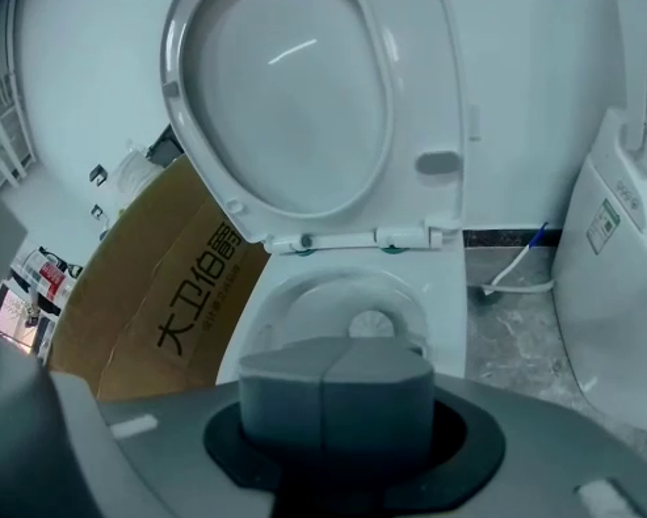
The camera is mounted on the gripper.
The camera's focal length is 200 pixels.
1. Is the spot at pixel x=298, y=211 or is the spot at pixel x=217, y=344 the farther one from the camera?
spot at pixel x=217, y=344
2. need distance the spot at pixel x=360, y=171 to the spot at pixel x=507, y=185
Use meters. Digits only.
0.494
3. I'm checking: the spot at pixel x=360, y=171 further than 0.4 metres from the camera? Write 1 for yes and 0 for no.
0
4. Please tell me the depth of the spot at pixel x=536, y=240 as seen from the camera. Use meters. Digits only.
0.416
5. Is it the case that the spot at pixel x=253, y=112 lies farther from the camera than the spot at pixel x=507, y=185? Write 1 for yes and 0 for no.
0
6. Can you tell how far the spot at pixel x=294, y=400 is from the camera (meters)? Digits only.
0.063
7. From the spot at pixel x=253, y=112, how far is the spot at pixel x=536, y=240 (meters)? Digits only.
0.790
